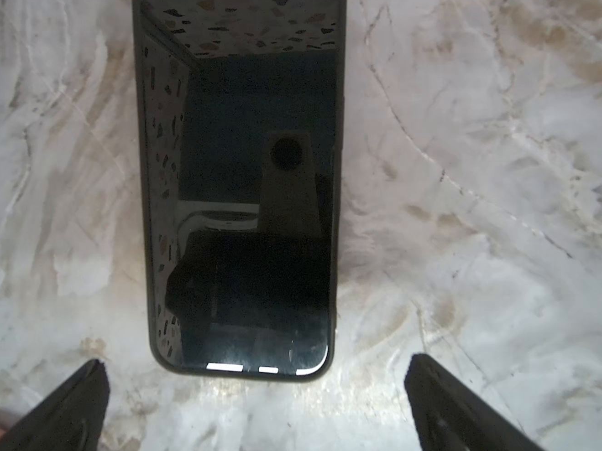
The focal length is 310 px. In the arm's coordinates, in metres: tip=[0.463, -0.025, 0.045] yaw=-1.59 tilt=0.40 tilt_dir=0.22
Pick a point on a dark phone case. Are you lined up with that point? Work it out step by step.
Dark phone case: pixel (240, 152)
Where the gripper would land: (259, 335)
Error right in the image ≈ -0.007 m
Error up in the image ≈ 0.067 m
Image right, in the arm's axes = (cos(yaw), sin(yaw)) = (cos(-1.59), sin(-1.59)) = (-0.019, -1.000)
Image up, in the arm's axes = (-sin(yaw), cos(yaw)) = (1.000, -0.019)
Move = error right × image right + error up × image up = -0.007 × (-0.019, -1.000) + 0.067 × (1.000, -0.019) = (0.067, 0.006) m
Goal = tip + move = (0.463, -0.025) + (0.067, 0.006) = (0.530, -0.019) m
Distance to move = √(0.067² + 0.006²) = 0.067 m
Lined up (within 0.02 m)? 0.067 ≥ 0.02, so no
